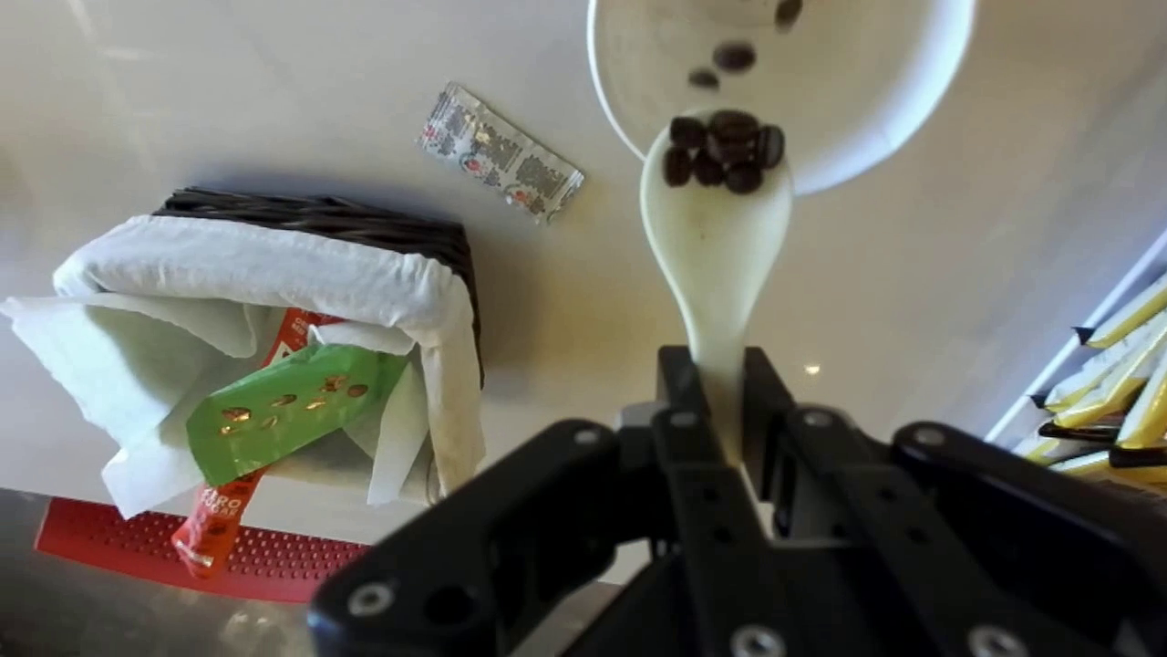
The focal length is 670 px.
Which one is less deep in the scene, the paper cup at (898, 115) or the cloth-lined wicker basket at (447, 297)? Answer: The paper cup.
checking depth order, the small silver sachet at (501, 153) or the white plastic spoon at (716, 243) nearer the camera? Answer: The white plastic spoon.
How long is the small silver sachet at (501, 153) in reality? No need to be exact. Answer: 8 cm.
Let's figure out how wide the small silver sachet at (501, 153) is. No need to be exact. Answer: 3 cm.
